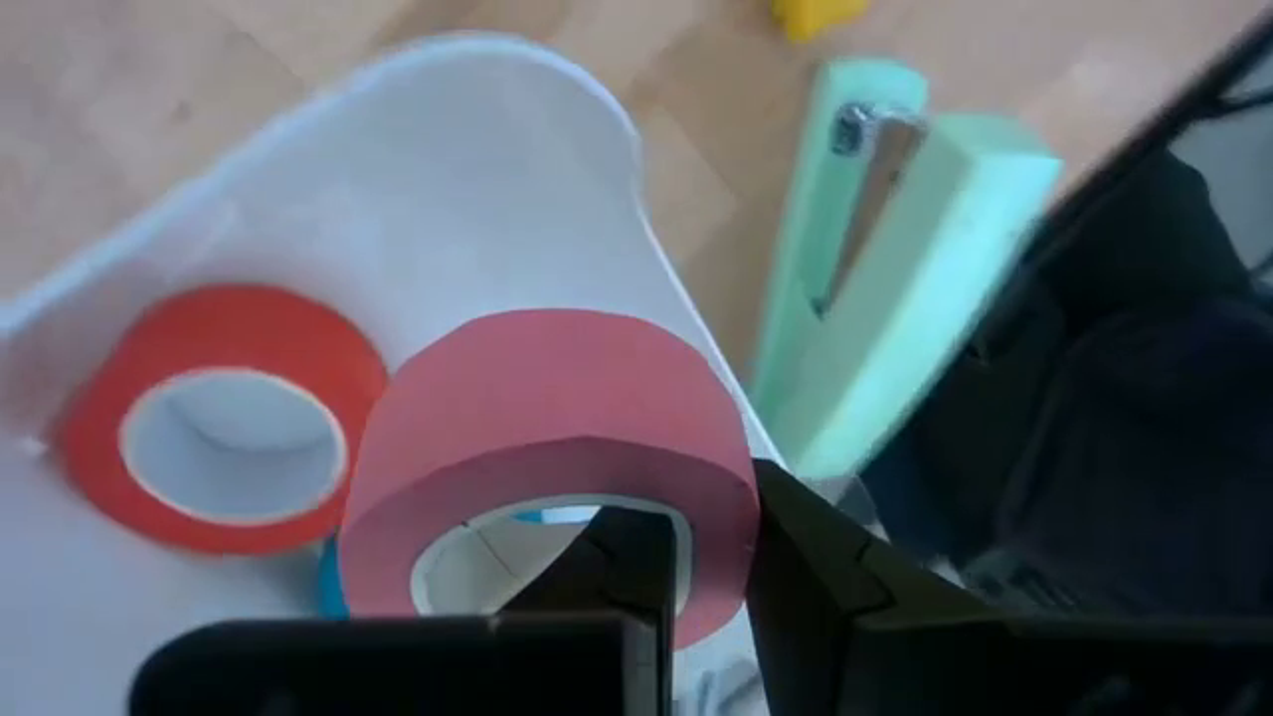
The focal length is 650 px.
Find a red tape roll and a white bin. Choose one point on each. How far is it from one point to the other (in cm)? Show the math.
Red tape roll: pixel (209, 428), depth ≈ 15.1 cm
White bin: pixel (426, 199), depth ≈ 14.4 cm
Difference in the image plane ≈ 7.5 cm
Depth difference = 15.1 − 14.4 = 0.7 cm
Distance = √(difference in the image plane² + depth difference²) = √(7.5² + 0.7²) = 7.5 cm
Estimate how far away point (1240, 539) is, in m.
0.475
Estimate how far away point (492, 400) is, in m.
0.078
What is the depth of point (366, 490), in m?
0.079
